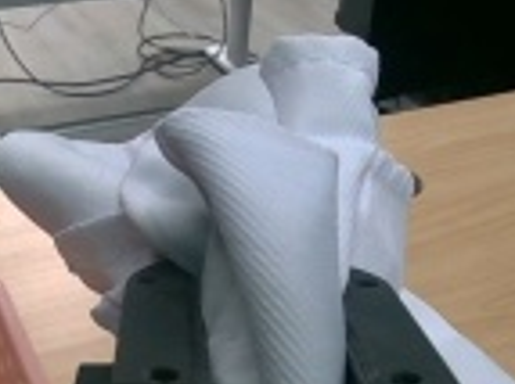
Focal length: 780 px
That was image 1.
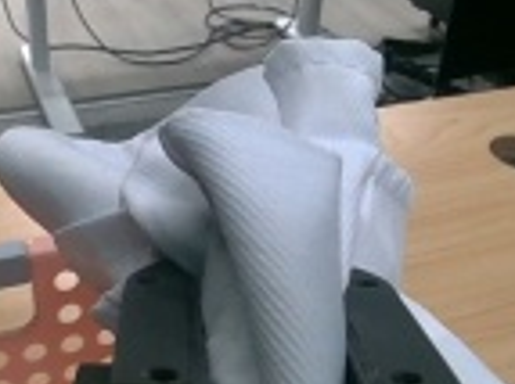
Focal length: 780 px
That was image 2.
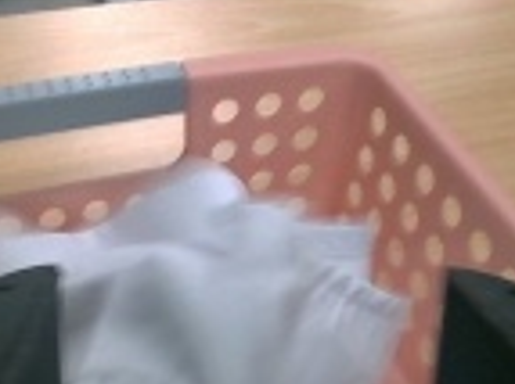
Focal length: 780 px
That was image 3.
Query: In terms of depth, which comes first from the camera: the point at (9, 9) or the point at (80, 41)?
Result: point at (80, 41)
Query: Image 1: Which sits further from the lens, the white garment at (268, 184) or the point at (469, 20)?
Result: point at (469, 20)
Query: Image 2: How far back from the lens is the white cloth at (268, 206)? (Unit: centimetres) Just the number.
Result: 8.8
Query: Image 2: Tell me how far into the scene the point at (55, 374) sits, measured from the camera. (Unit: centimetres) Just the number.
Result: 30.2
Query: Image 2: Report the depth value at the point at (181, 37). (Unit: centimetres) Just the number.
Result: 221.2
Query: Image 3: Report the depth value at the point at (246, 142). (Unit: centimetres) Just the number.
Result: 26.9
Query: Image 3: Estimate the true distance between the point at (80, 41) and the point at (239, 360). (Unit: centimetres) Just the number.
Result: 31.5
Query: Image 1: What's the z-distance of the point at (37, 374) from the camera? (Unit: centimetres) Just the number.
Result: 25.0
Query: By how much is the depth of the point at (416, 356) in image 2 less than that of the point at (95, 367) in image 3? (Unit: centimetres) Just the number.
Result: 4.1
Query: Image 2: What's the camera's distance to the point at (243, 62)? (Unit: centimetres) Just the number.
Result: 211.1
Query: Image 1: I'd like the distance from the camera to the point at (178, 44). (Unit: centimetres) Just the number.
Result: 237.2
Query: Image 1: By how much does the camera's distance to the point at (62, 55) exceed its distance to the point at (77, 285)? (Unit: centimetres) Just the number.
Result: 183.4
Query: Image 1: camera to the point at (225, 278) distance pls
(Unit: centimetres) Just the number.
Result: 9.3
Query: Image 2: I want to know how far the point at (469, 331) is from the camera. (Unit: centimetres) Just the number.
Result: 38.7
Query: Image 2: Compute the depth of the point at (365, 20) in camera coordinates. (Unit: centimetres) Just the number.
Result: 240.7
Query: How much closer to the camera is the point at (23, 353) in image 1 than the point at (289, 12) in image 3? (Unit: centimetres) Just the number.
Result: 19.8
